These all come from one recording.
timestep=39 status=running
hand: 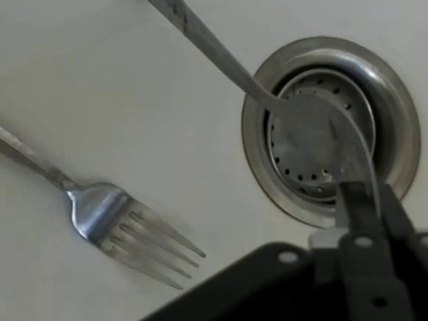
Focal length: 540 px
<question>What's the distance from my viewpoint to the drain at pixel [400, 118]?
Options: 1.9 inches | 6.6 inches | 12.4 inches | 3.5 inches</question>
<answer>12.4 inches</answer>
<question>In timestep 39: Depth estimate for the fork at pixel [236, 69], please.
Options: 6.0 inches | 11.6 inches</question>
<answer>11.6 inches</answer>
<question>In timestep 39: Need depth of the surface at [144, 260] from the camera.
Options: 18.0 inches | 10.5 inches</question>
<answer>10.5 inches</answer>
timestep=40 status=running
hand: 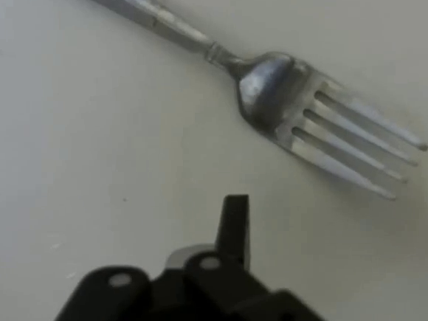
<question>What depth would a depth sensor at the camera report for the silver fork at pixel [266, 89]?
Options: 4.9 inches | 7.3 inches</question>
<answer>7.3 inches</answer>
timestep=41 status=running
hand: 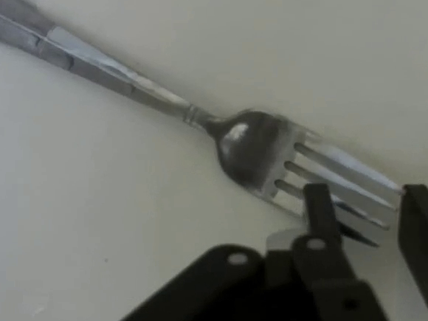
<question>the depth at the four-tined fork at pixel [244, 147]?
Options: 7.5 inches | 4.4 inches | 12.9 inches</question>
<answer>7.5 inches</answer>
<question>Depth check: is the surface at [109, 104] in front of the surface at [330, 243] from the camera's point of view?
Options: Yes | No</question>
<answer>No</answer>
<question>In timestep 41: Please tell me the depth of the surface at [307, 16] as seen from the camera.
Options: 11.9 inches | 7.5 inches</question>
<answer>7.5 inches</answer>
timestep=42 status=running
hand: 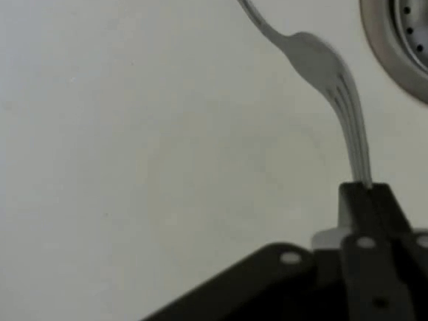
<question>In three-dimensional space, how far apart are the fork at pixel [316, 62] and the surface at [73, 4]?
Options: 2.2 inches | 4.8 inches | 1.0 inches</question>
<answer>4.8 inches</answer>
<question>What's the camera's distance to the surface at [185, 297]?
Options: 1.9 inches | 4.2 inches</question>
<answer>4.2 inches</answer>
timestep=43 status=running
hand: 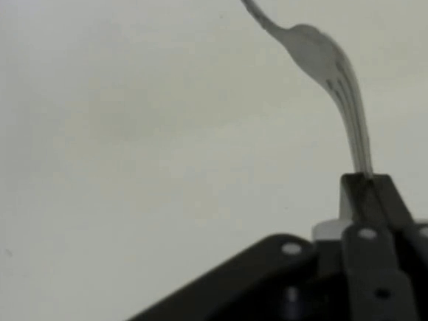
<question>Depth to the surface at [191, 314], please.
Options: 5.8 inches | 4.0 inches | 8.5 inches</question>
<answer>4.0 inches</answer>
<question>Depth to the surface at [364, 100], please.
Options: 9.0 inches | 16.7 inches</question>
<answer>16.7 inches</answer>
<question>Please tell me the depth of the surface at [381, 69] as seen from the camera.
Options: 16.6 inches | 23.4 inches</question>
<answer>16.6 inches</answer>
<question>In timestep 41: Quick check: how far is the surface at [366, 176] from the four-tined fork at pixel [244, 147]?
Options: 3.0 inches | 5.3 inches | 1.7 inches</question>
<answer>1.7 inches</answer>
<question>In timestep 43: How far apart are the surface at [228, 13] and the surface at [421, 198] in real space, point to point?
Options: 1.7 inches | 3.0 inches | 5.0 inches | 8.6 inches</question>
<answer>8.6 inches</answer>
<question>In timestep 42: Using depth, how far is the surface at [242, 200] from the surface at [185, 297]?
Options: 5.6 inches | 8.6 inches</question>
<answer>5.6 inches</answer>
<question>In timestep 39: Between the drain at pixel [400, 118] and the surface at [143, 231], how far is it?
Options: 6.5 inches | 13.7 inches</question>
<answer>6.5 inches</answer>
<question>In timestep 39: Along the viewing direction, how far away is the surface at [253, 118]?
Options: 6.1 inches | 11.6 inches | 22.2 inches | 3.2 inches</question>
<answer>11.6 inches</answer>
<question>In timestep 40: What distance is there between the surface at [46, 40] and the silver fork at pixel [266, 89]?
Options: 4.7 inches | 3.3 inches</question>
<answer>3.3 inches</answer>
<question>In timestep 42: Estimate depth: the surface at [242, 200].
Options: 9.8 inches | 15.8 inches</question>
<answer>9.8 inches</answer>
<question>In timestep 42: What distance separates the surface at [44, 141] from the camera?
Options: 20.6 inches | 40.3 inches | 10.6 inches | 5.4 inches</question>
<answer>10.6 inches</answer>
